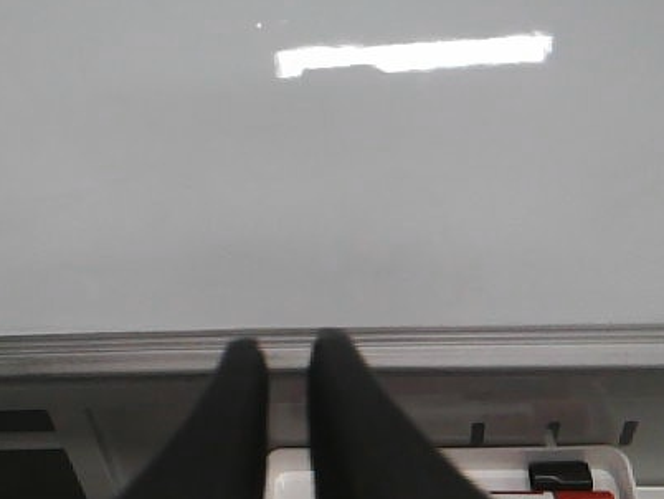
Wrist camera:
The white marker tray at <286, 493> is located 36.4 cm from the end effector's fingertips.
